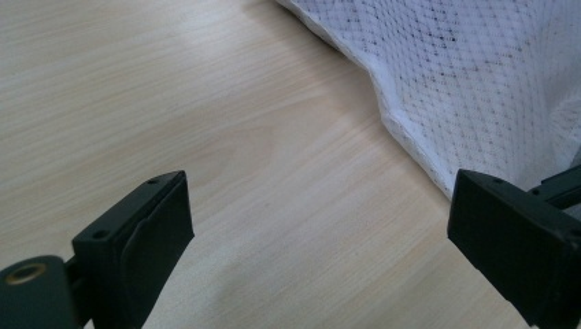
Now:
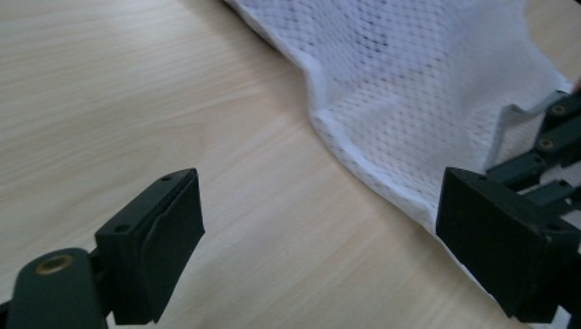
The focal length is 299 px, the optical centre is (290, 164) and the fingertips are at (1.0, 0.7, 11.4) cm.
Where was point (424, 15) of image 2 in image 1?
[498, 4]
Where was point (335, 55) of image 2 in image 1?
[399, 53]
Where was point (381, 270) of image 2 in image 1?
[458, 277]
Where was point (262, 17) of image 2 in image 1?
[323, 20]
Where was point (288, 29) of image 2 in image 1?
[350, 30]
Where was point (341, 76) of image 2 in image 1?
[408, 73]
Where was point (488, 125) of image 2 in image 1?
[580, 120]
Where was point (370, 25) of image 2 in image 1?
[435, 21]
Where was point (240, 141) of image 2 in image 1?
[306, 143]
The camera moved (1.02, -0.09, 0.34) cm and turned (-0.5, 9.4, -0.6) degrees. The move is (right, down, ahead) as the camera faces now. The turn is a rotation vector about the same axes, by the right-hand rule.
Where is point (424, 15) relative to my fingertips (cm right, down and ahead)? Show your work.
Same point in image 1: (498, 4)
Lens distortion: small, but there's too little parallax to triangulate reliably
Estimated depth ≈ 22.3 cm
Right of the camera ≈ 10.1 cm
Down from the camera ≈ -11.3 cm
From the fingertips = (right, down, depth) - fingertips = (10.1, -11.3, 22.3) - (1.0, 0.7, 11.4) = (9.1, -12.0, 10.9) cm
Between the fingers? no
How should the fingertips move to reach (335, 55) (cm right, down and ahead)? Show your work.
Same point in image 1: (399, 53)
Lens distortion: small, but there's too little parallax to triangulate reliably
Estimated depth ≈ 21.0 cm
Right of the camera = (x - centre x) · depth / focal length = (335 - 290) · 21.0 / 299 = 3.2 cm
Down from the camera = (y - centre y) · depth / focal length = (55 - 164) · 21.0 / 299 = -7.7 cm
From the fingertips = (right, down, depth) - fingertips = (3.2, -7.7, 21.0) - (1.0, 0.7, 11.4) = (2.2, -8.4, 9.6) cm
Between the fingers? no
